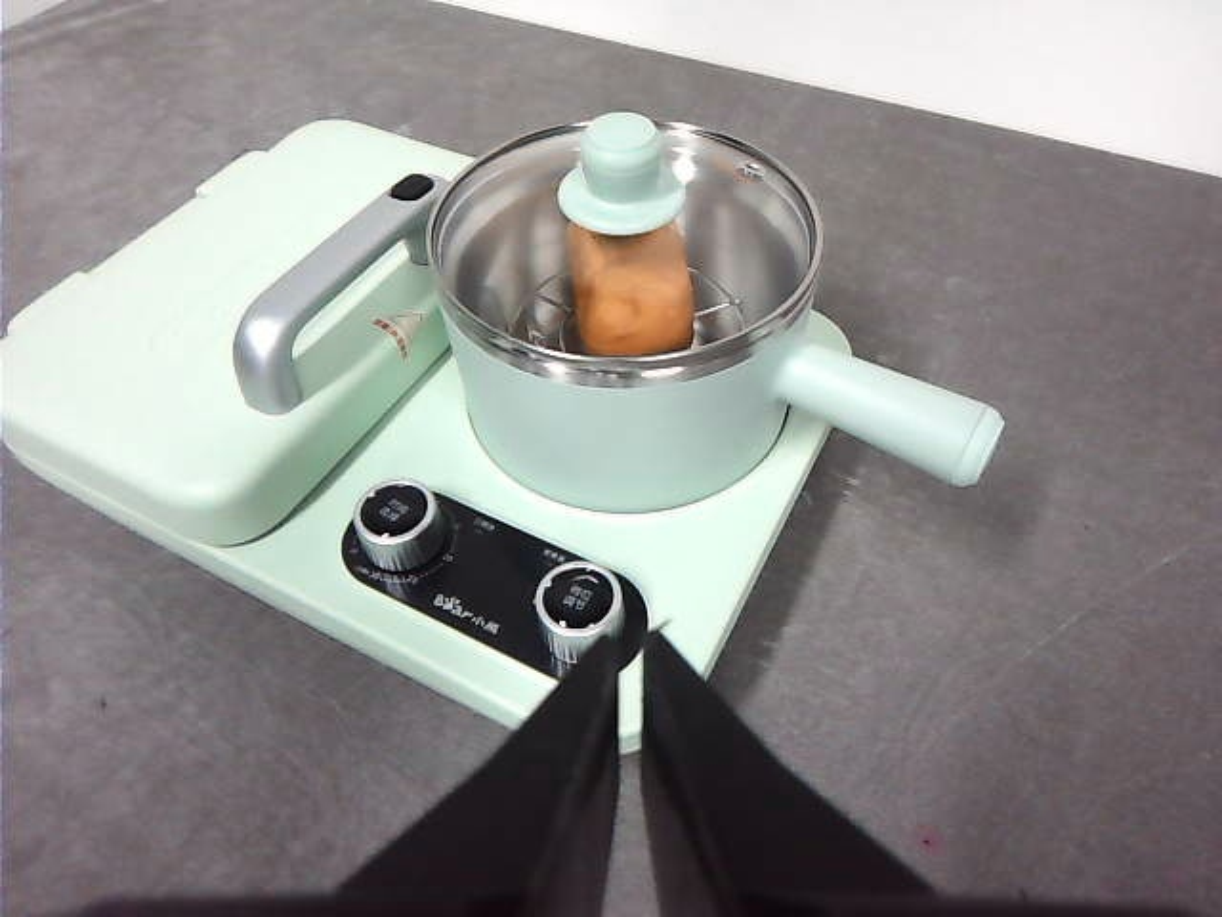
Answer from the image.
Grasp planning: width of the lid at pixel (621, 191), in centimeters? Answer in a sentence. I'd put it at 4.0 cm.
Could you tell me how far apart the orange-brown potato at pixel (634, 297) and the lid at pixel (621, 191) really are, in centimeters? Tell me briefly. ~4.2 cm
